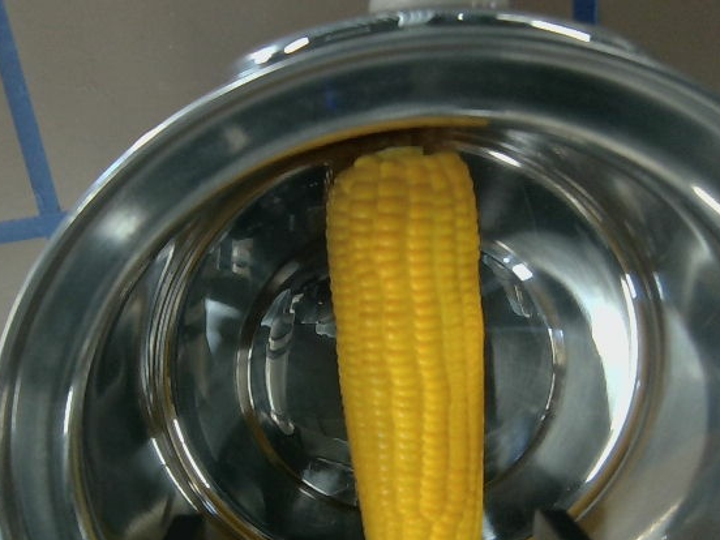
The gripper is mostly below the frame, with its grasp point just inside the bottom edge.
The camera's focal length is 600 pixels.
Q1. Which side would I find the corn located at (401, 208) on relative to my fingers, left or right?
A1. right

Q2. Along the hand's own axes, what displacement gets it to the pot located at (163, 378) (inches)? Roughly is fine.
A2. 3 left / 1 up / 3 forward

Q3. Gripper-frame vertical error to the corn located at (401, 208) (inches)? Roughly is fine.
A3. 3 up

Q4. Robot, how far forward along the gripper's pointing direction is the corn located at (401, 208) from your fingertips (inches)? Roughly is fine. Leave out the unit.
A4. 1

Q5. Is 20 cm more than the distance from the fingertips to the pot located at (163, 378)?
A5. Yes.

